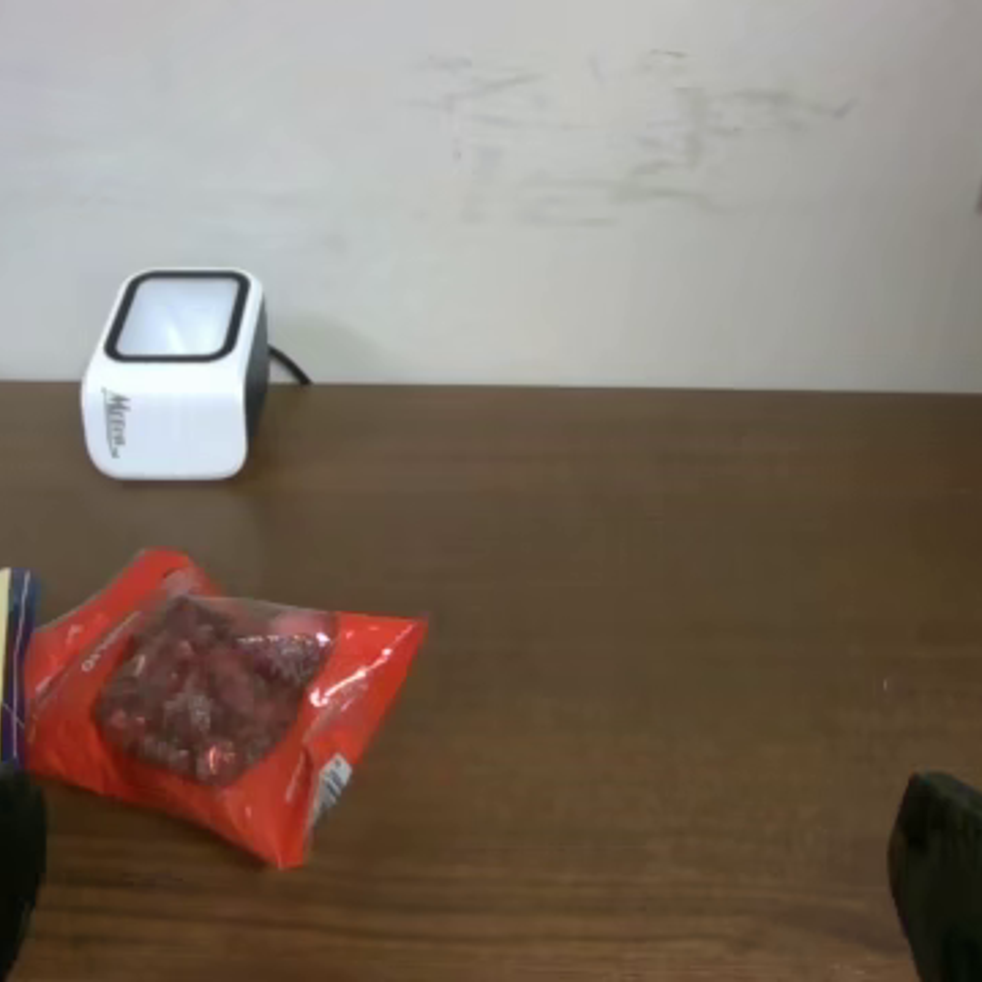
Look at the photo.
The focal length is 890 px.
1. Should the end effector go left or right so it's aligned with the red snack bag located at x=208, y=696?
left
2. The red snack bag located at x=208, y=696 is how far from the camera? Use inches. Round it. Just the number.
12
